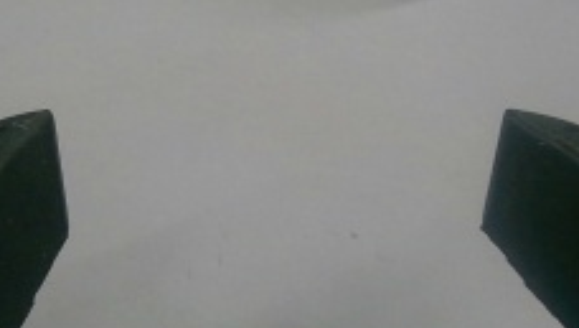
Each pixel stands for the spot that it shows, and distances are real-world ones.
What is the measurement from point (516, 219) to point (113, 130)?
0.473ft

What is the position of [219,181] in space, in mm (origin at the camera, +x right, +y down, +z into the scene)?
(-24, 6, 184)

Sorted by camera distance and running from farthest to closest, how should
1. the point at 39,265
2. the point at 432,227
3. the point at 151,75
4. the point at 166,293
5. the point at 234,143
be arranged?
the point at 151,75, the point at 234,143, the point at 432,227, the point at 166,293, the point at 39,265

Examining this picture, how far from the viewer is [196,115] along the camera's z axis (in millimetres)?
207

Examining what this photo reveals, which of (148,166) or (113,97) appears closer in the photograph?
(148,166)

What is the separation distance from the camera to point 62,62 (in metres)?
0.225

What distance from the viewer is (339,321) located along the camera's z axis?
0.150m

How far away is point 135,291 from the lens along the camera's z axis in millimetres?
150

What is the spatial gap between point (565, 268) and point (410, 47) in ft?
0.601

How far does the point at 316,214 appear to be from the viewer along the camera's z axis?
0.582ft

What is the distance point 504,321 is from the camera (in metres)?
0.156

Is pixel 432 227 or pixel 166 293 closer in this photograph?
pixel 166 293

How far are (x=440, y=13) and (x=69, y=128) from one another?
0.615 feet

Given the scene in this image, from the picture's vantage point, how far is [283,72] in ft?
0.764

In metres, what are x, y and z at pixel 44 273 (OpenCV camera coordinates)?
(-0.042, 0.019, 0.092)

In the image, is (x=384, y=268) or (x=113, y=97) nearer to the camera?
(x=384, y=268)

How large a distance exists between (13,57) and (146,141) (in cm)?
8.0

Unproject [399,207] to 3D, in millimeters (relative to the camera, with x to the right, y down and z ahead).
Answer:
(36, 14, 184)

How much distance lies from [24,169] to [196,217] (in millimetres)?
89

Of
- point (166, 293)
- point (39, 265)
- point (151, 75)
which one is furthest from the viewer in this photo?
point (151, 75)

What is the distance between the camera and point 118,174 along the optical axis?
7.15 inches

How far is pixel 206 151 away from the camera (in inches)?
7.64
